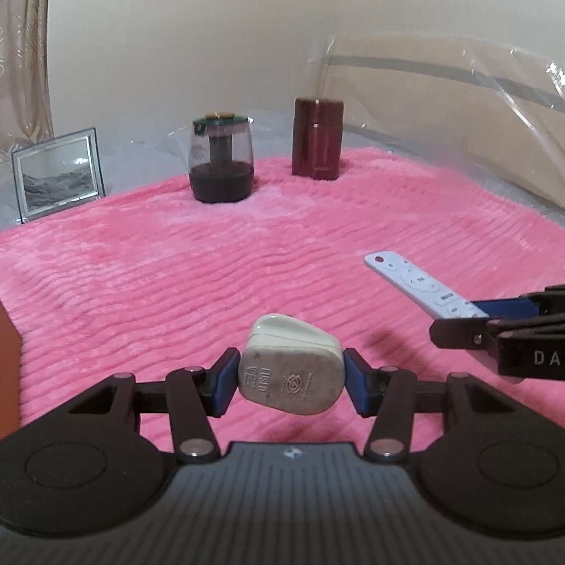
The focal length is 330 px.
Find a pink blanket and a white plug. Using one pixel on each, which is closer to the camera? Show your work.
Pink blanket: at (170, 283), depth: about 36.3 cm
White plug: at (290, 370), depth: about 13.8 cm
Comparison: 13.8 < 36.3
Closer to the camera: white plug
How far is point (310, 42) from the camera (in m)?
1.25
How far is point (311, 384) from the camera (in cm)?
13.9
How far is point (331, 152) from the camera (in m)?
0.67
